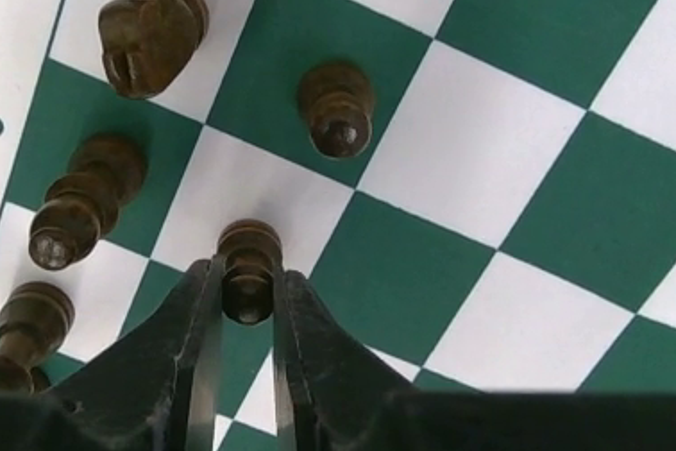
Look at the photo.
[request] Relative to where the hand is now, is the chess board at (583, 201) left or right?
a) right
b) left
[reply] a
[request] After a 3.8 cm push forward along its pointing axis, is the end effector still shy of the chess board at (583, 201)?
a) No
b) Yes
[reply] a
